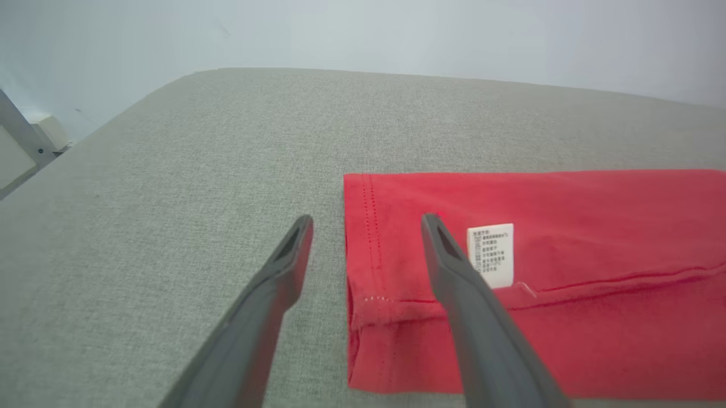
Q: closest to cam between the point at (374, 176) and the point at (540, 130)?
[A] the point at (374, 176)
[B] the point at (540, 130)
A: A
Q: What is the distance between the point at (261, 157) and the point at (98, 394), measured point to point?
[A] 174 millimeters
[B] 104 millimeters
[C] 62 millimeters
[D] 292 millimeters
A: A
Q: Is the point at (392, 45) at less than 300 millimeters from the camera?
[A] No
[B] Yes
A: A
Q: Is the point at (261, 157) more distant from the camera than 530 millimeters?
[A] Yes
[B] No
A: B
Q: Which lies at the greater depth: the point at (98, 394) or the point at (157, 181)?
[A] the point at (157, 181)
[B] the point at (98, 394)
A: A
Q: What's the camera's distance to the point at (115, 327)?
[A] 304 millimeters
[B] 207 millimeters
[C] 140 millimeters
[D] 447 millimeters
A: C
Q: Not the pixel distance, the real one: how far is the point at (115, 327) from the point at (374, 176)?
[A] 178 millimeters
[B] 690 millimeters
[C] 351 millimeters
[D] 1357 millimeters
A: A
